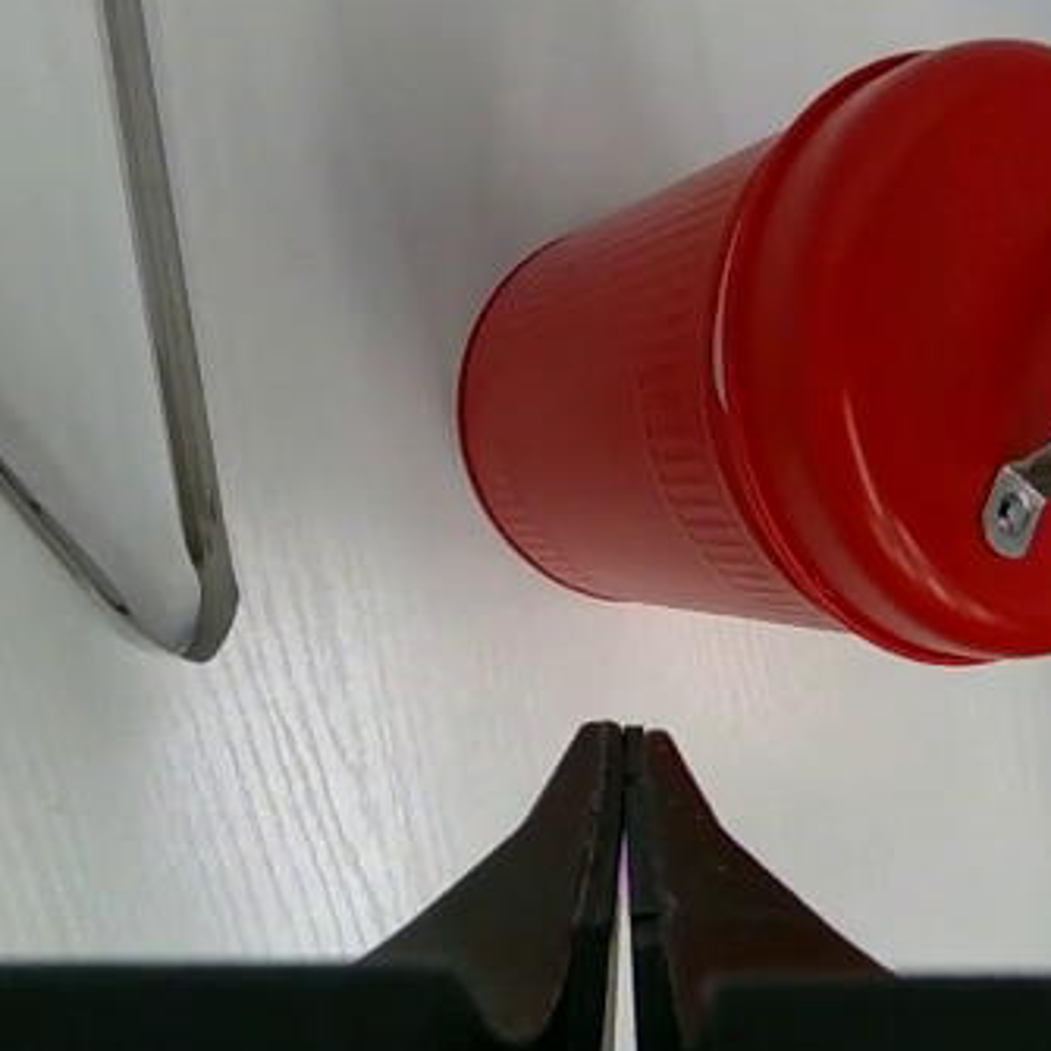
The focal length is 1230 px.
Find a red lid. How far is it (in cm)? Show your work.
Position in the image: (939, 283)
Edge pixels: (943, 50), (1011, 655)
Size in the image = √((1011 − 943)² + (655 − 50)²) = 609 px
Real size ≈ 10.0 cm
Depth = focal length × real size ÷ size in the image = 1230 × 10.0 ÷ 609 = 20.2 cm
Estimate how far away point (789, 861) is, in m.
0.381
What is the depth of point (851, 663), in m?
0.387
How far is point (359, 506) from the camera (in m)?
0.313
